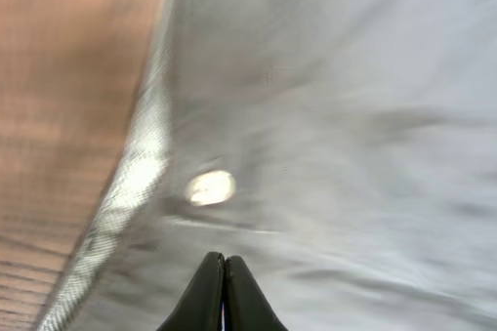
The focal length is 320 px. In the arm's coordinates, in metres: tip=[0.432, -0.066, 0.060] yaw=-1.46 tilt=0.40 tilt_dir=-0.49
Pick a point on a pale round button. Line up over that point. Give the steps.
Pale round button: pixel (210, 189)
Going straight down, the gripper lands at: (192, 205)
Offset right in the picture ≈ 0.009 m
Offset up in the picture ≈ 0.008 m
Picture right, in the arm's axes = (cos(yaw), sin(yaw)) = (cos(-1.46), sin(-1.46)) = (0.111, -0.994)
Picture up, in the arm's axes = (-sin(yaw), cos(yaw)) = (0.994, 0.111)
Move = offset right * picture right + offset up * picture up = 0.009 * (0.111, -0.994) + 0.008 * (0.994, 0.111) = (0.009, -0.008) m
Goal = tip + move = (0.432, -0.066) + (0.009, -0.008) = (0.441, -0.074) m
Distance to move = sqrt(0.009^2 + (-0.008)^2) = 0.012 m
Lined up already (within 0.02 m)? 0.012 < 0.02, so yes
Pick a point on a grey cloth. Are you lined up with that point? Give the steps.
Grey cloth: pixel (355, 82)
Going straight down, the gripper lands at: (192, 205)
Offset right in the picture ≈ 0.090 m
Offset up in the picture ≈ 0.064 m
Picture right, in the arm's axes = (cos(yaw), sin(yaw)) = (cos(-1.46), sin(-1.46)) = (0.111, -0.994)
Picture up, in the arm's axes = (-sin(yaw), cos(yaw)) = (0.994, 0.111)
Move = offset right * picture right + offset up * picture up = 0.090 * (0.111, -0.994) + 0.064 * (0.994, 0.111) = (0.074, -0.082) m
Goal = tip + move = (0.432, -0.066) + (0.074, -0.082) = (0.506, -0.148) m
Distance to move = sqrt(0.074^2 + (-0.082)^2) = 0.110 m
Lined up (within 0.02 m)? 0.110 >= 0.02, so no
